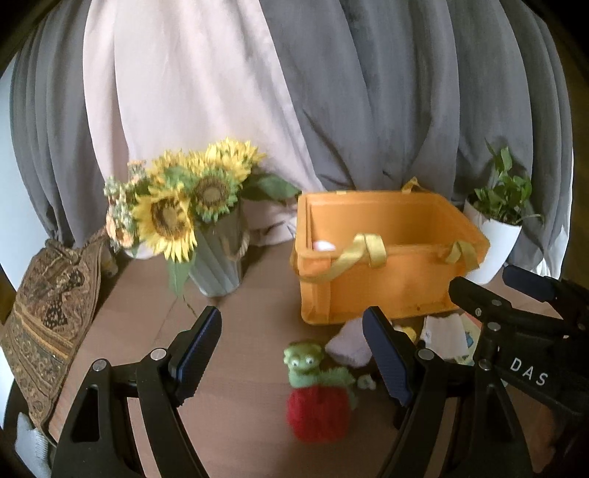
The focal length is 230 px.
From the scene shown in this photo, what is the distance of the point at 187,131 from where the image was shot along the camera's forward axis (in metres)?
0.356

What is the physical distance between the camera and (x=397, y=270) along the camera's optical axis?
0.275m

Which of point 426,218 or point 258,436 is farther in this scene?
point 426,218

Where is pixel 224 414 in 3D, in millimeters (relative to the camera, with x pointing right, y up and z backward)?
(-88, -215, -228)

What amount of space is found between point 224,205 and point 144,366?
21.7 centimetres

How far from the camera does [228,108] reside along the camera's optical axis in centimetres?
34.6

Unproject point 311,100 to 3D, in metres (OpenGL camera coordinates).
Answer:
(0.038, 0.282, -0.358)

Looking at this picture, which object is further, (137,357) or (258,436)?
(137,357)

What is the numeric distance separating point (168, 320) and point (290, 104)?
19.33 inches

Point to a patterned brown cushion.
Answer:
(48,313)

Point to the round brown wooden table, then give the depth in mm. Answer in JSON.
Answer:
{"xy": [257, 316], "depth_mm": 367}

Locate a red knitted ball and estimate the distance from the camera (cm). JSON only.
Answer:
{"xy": [316, 400], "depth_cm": 19.4}

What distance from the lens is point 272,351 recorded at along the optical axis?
1.013 feet

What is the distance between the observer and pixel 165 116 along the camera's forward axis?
0.324 metres

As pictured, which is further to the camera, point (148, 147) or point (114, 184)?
point (148, 147)

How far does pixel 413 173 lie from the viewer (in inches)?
15.32

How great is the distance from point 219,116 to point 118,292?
1.535 feet

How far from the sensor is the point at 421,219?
15.69 inches

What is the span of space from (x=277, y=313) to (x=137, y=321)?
0.287 m

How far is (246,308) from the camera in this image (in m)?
0.383
